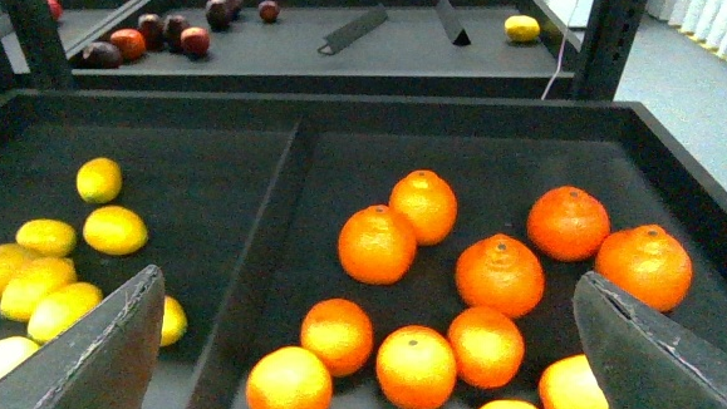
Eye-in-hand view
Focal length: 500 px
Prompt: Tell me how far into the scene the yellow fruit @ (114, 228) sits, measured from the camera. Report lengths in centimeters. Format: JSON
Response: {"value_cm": 68.1}

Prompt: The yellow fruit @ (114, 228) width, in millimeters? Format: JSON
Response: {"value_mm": 83}

